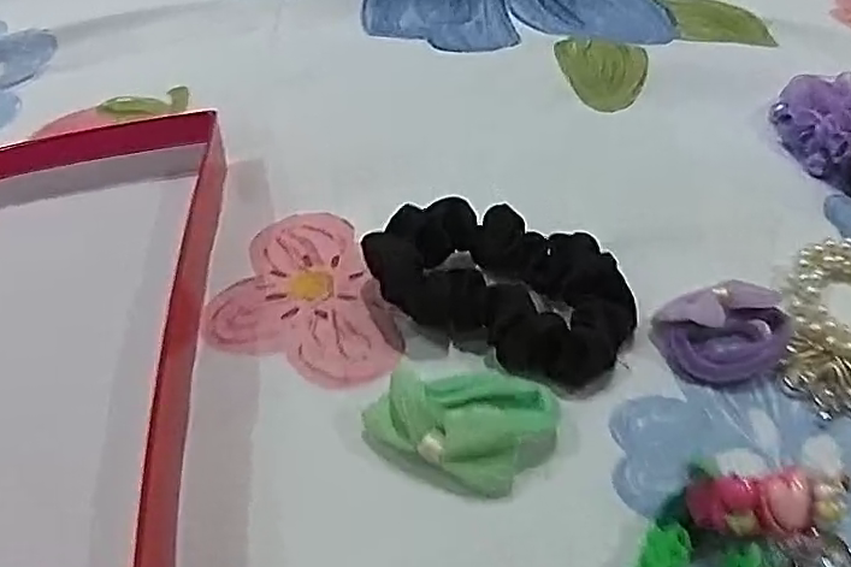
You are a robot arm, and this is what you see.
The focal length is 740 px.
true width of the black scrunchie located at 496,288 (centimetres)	4.9
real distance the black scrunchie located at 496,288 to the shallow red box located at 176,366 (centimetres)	10.1
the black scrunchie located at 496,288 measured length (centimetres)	9.3
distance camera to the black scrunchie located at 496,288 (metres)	0.233
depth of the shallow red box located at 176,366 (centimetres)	20.8
